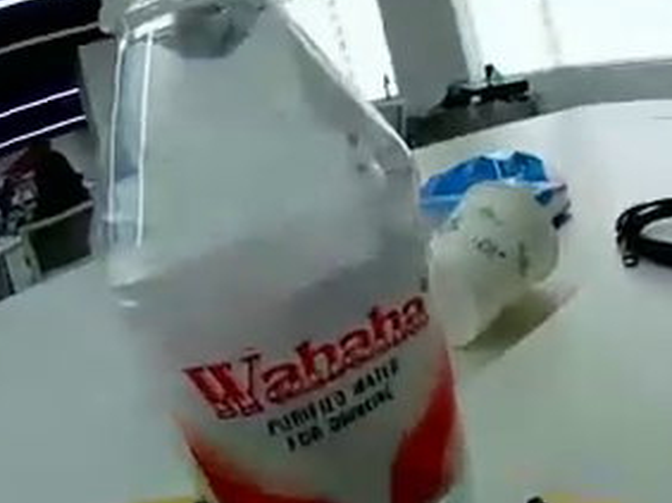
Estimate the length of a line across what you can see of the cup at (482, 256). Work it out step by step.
Physical size ≈ 5.6 cm
Edges: (450, 218), (516, 297)
Size in pixels = √((516 - 450)² + (297 - 218)²) = 103 px
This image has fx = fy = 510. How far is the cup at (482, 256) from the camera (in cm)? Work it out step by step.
Distance = focal length · physical size / size in pixels = 510 · 5.6 / 103 = 27.7 cm
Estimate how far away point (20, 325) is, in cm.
53.4
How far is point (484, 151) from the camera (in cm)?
101.1
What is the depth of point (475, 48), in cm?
275.6
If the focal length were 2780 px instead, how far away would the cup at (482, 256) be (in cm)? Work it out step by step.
Distance = focal length · physical size / size in pixels = 2780 · 5.6 / 103 = 151.1 cm
